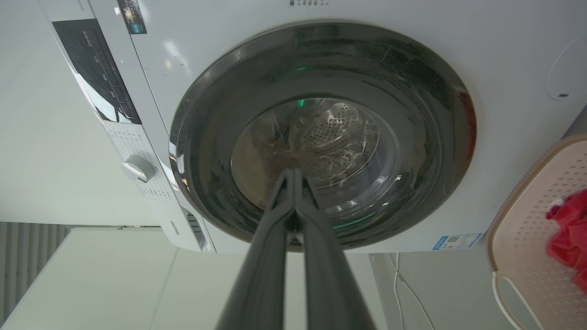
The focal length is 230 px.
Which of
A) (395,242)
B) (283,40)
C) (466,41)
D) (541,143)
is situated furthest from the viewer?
(395,242)

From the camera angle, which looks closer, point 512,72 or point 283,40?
point 283,40

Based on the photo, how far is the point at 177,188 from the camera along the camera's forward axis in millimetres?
460

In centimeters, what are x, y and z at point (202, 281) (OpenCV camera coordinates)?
(-44.9, 60.6, 112.3)

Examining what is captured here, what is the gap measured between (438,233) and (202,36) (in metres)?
0.663

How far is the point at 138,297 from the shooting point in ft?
3.507

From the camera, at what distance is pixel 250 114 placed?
1.052 ft

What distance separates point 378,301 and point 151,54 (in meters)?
1.423

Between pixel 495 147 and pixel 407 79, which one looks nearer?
pixel 407 79

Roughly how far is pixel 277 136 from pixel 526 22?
1.262ft

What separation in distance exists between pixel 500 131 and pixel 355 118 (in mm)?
256

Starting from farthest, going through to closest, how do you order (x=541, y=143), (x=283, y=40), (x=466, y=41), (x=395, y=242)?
(x=395, y=242)
(x=541, y=143)
(x=466, y=41)
(x=283, y=40)

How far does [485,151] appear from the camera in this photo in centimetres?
40.8

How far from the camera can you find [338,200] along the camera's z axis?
509mm

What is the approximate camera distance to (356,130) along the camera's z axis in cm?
40.8

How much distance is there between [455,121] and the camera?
315 mm

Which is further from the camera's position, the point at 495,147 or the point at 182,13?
the point at 495,147

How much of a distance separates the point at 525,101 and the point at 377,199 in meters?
0.291

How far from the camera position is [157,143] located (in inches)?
15.48

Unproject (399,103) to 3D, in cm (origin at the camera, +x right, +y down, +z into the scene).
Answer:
(14.9, -7.9, 31.0)

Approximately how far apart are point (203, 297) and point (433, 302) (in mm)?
1012

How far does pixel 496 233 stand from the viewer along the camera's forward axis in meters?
0.417

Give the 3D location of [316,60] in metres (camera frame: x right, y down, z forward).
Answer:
(0.029, -0.116, 0.260)
